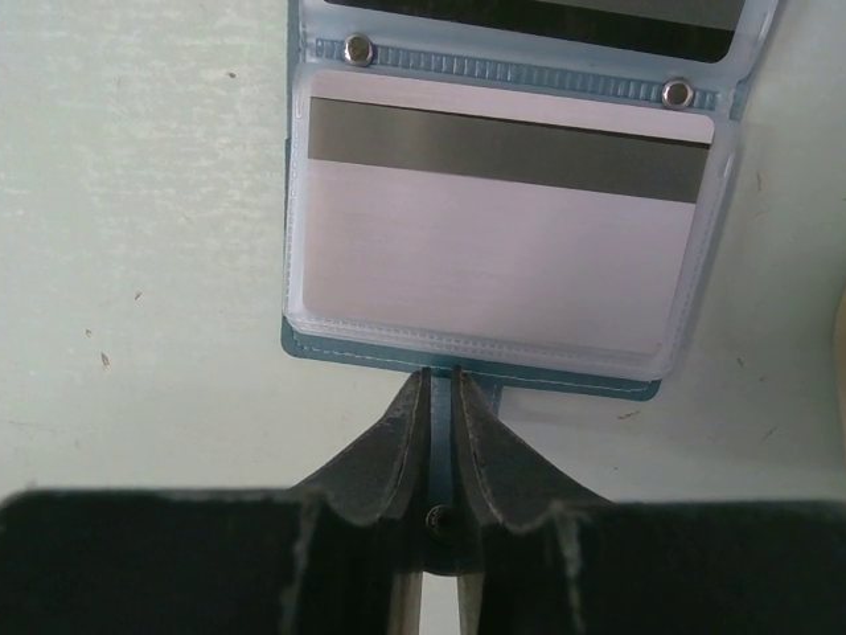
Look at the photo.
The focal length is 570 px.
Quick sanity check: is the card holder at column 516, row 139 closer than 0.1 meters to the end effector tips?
yep
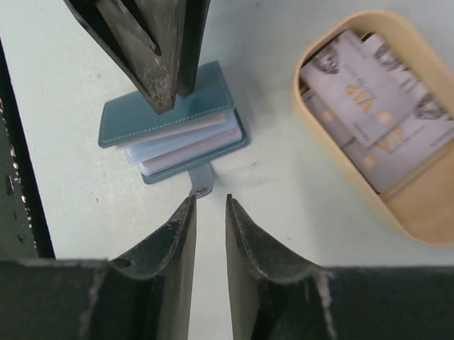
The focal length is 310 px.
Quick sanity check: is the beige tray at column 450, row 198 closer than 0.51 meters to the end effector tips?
yep
